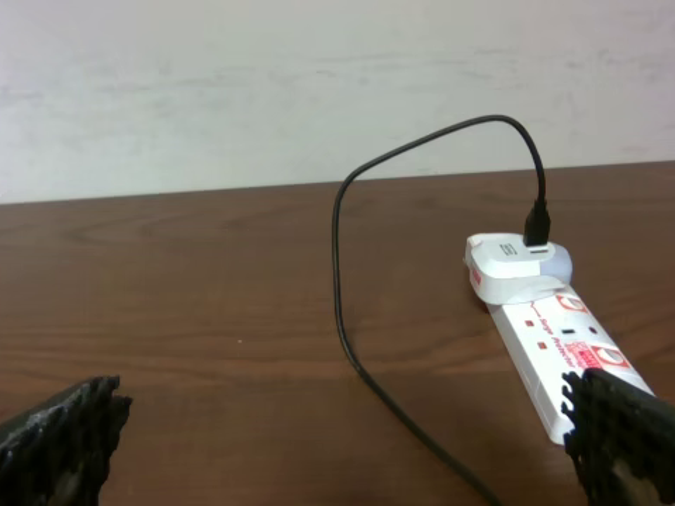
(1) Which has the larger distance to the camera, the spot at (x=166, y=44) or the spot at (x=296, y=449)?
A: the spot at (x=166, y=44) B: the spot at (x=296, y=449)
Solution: A
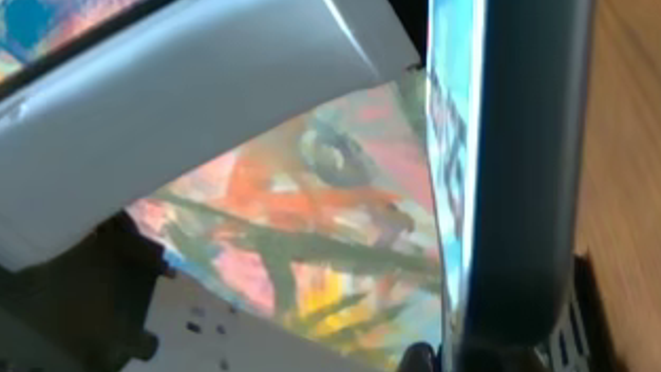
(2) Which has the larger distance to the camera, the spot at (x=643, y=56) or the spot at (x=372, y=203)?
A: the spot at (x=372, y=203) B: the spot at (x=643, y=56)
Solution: A
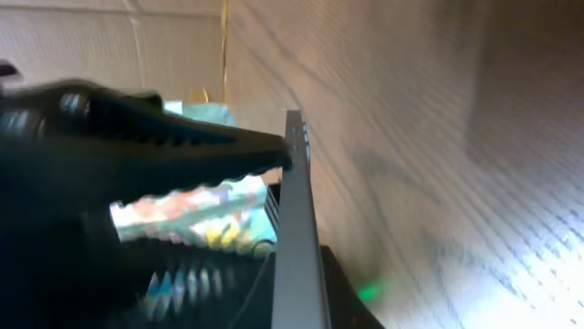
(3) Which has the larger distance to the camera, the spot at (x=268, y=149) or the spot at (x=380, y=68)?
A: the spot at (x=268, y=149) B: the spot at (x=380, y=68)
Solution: B
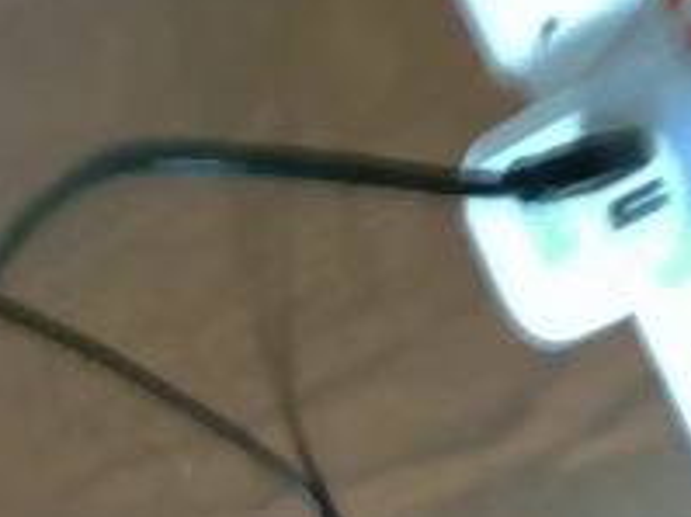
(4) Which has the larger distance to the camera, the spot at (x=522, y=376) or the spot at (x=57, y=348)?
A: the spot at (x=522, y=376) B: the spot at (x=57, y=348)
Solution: B
